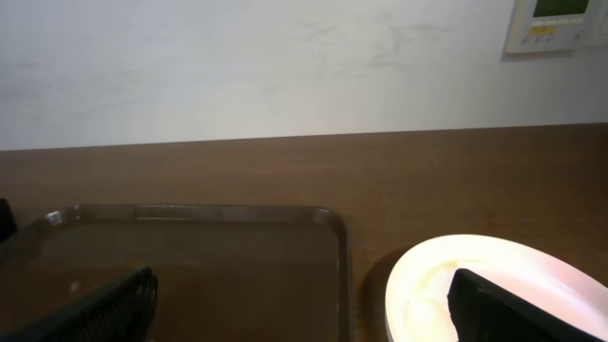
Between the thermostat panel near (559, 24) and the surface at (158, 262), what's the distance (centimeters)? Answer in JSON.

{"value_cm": 72.1}

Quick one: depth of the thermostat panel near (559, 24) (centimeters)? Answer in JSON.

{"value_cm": 52.2}

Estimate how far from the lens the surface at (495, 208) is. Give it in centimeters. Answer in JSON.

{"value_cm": 40.4}

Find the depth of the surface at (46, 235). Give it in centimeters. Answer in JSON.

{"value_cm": 41.1}

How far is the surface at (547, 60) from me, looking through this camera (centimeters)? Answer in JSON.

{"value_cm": 55.1}

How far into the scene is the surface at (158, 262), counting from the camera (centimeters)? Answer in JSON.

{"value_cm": 35.2}

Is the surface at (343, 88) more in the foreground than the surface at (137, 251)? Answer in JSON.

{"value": false}

